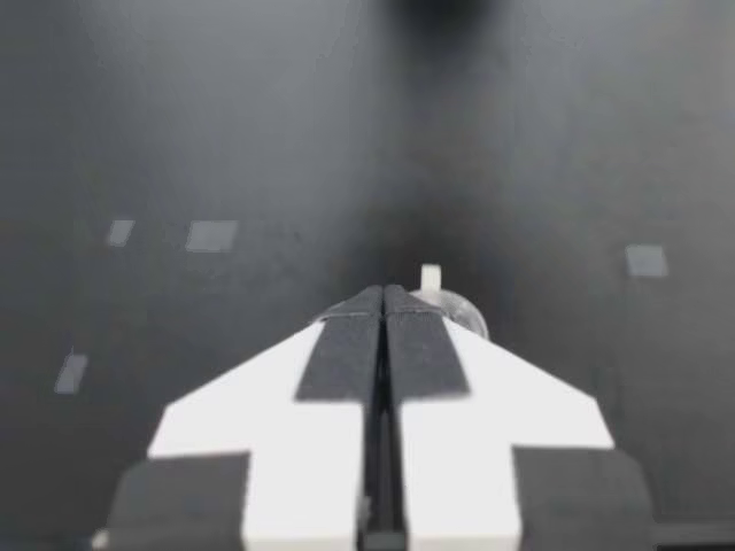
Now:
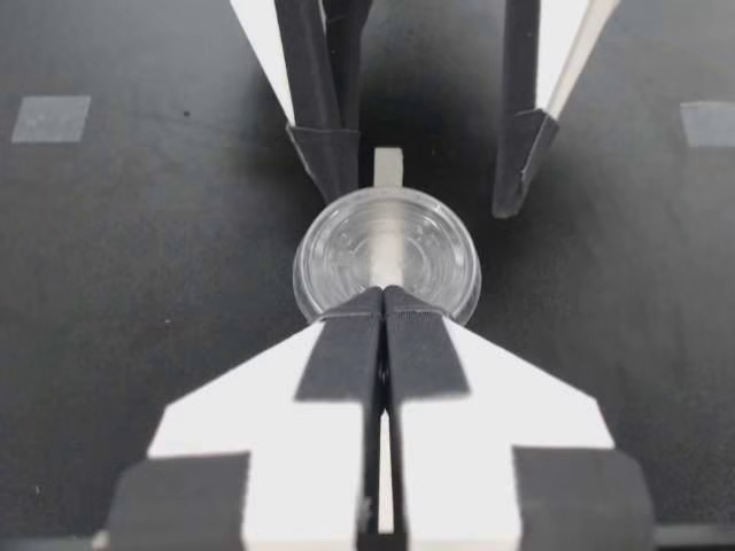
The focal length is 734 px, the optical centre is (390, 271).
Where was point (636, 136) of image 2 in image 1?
[596, 265]
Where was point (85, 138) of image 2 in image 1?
[233, 249]
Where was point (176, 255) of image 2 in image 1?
[292, 327]
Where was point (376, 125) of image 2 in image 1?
[422, 248]
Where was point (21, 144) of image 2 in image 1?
[190, 250]
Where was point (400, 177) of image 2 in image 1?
[439, 283]
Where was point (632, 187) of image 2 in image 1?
[591, 299]
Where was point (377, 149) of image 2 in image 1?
[423, 265]
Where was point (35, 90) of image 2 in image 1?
[200, 216]
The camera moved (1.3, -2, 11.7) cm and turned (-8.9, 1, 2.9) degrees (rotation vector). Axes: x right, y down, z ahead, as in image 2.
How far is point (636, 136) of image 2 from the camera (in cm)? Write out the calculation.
Match in image 1: (596, 265)
Lens distortion: small
Without the rotation = (596, 265) rotated by (8.9, -1, -2.9) degrees = (582, 140)
Disparity in x = 582 - 636 = -54 px
Pixels from centre = 582 - 390 = 192 px
Depth = (focal length * move right - pixels from centre * move ahead) / disparity = (734 * 1.3 - 192 * 11.7) / (-54) = (954.2 - 2246.4) / (-54) = -1292.2 / (-54) = 23.9 cm
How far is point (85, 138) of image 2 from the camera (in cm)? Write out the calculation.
Match in image 1: (233, 249)
Lens distortion: small
Without the rotation = (233, 249) rotated by (8.9, -1, -2.9) degrees = (213, 142)
Disparity in x = 213 - 85 = 128 px
Pixels from centre = 213 - 390 = -177 px
Depth = (focal length * move right - pixels from centre * move ahead) / disparity = (734 * 1.3 - (-177) * 11.7) / 128 = (954.2 - (-2070.9)) / 128 = 3025.1 / 128 = 23.6 cm
